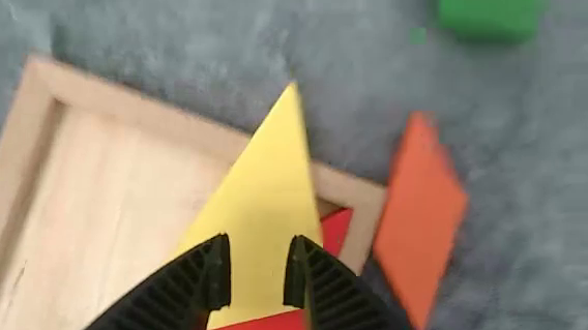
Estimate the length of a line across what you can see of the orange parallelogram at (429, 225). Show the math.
True span ≈ 2.7 cm
Edge pixels: (382, 213), (456, 232)
Apparent span = √((456 - 382)² + (232 - 213)²) = 76 px
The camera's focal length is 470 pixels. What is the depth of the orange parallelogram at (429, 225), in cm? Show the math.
Depth = focal length × true span / apparent span = 470 × 2.7 / 76 = 16.7 cm
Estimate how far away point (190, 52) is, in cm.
15.4
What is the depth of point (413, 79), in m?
0.165
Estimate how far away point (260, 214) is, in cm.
15.3
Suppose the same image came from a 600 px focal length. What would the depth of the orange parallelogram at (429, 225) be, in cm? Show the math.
Depth = focal length × true span / apparent span = 600 × 2.7 / 76 = 21.3 cm
